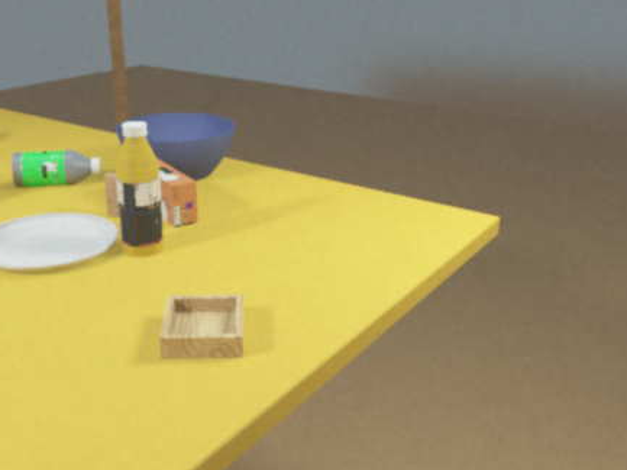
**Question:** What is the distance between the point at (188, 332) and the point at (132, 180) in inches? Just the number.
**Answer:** 9.9

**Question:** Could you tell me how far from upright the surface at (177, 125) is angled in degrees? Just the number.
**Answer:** 18

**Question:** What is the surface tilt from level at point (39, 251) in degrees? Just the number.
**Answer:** 0

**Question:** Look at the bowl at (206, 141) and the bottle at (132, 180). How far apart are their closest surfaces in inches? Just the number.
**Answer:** 8.5

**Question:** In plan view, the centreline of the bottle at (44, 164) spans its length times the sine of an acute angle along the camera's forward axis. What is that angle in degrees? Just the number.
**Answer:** 13

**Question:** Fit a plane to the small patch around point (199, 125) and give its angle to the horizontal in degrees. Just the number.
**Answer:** 73

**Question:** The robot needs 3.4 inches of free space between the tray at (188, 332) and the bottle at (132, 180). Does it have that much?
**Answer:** yes

